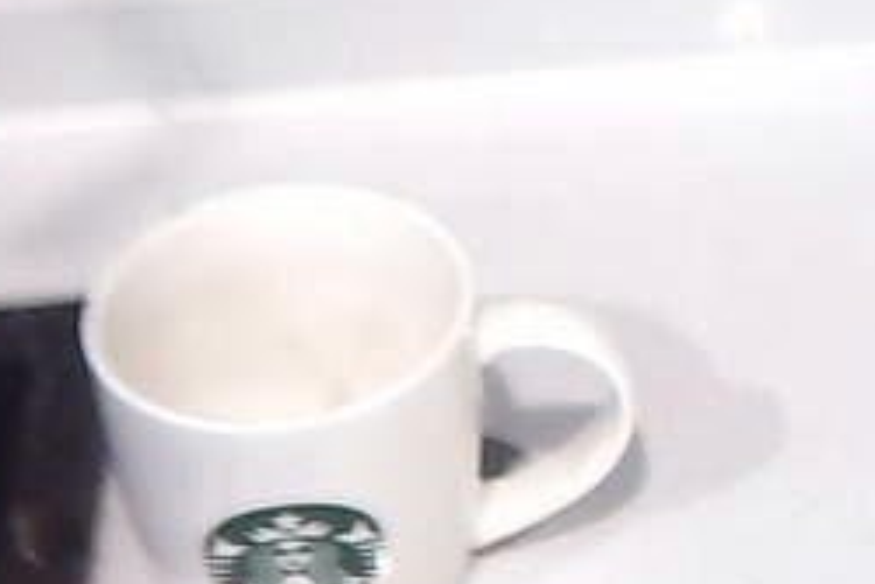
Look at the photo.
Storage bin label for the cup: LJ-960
> Estimate the mug at [302, 428]'s real width, not how big it looks in the image. Say it as you would aloud.
Ten centimetres.
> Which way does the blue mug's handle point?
The mug is white; its handle points right.
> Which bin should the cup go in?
Bin LJ-960.
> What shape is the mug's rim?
The rim is round, appearing as an oval from this angle.
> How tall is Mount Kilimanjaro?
Mount Kilimanjaro is about 5,895 metres tall.
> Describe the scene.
A white mug with a green and white logo sits on a pale surface, its handle pointing to the right and casting a soft grey shadow. Part of a dark object shows at the left edge. The picture is bright and slightly blurry.
